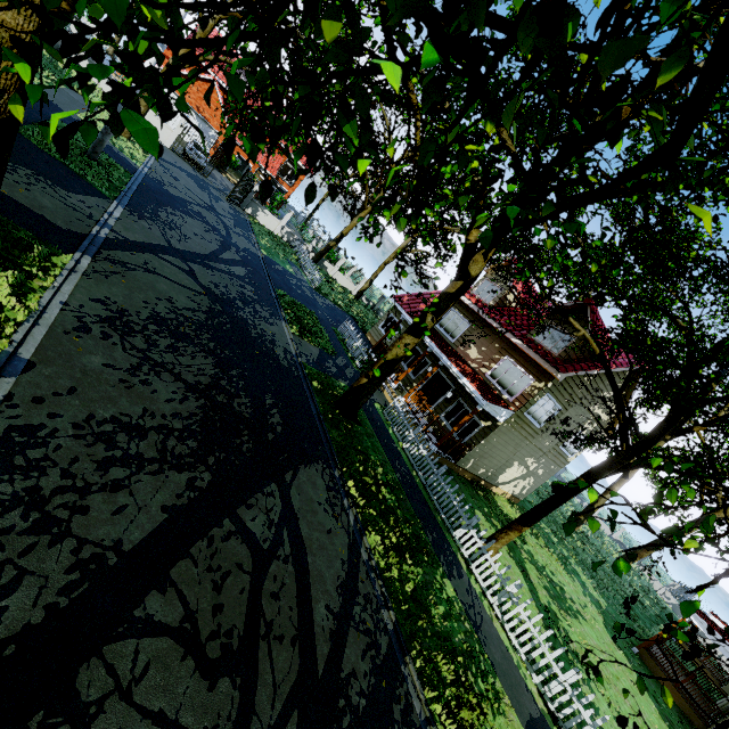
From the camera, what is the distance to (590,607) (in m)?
16.8

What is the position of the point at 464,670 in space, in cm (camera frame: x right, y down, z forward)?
(201, 617, 735)

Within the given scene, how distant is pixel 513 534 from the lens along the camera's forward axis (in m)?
11.8

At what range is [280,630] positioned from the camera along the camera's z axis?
521cm

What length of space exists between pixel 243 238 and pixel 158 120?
38.9ft

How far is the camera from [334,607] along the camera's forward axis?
6.23 metres

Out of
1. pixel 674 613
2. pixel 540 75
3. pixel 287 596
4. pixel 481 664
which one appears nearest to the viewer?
pixel 540 75

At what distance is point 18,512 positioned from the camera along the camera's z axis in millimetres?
4016

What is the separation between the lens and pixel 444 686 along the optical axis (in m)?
6.71

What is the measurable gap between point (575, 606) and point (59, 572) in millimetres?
18441

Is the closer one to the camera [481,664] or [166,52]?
[481,664]

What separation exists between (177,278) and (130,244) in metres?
1.50

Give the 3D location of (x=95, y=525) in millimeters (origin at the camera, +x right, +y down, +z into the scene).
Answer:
(-3303, 1976, 4469)

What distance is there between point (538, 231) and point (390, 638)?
7.14 meters

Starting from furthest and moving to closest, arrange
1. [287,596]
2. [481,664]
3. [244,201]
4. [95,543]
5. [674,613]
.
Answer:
[674,613], [244,201], [481,664], [287,596], [95,543]

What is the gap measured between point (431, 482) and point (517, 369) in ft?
23.6

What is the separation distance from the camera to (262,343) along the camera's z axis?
40.6ft

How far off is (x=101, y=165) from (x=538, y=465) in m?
23.7

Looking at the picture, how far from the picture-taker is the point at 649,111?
2213 millimetres

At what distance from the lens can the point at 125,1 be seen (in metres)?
1.24

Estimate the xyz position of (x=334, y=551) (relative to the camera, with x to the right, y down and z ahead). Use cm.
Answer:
(-60, 374, 727)

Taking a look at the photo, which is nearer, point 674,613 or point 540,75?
point 540,75

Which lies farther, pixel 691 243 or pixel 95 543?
pixel 691 243
